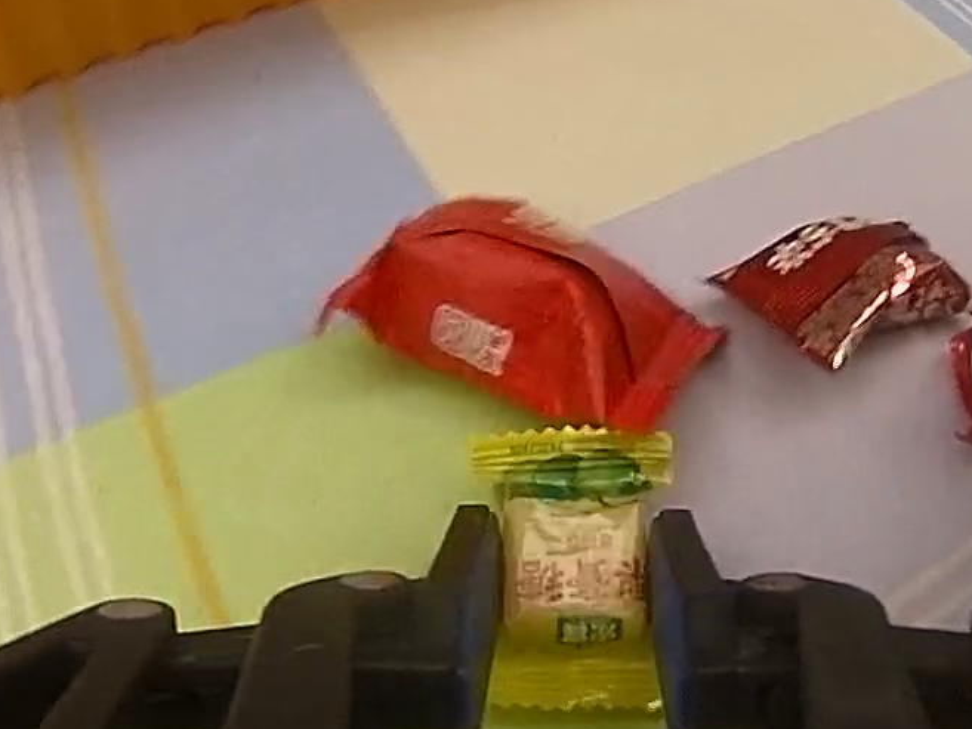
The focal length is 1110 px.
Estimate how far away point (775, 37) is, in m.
0.283
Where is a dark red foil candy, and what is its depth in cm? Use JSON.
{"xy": [845, 283], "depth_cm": 20.1}
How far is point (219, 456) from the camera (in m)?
0.188
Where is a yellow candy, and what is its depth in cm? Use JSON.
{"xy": [573, 562], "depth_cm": 14.3}
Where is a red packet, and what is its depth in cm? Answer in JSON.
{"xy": [528, 324], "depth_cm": 18.1}
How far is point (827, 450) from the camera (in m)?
0.193
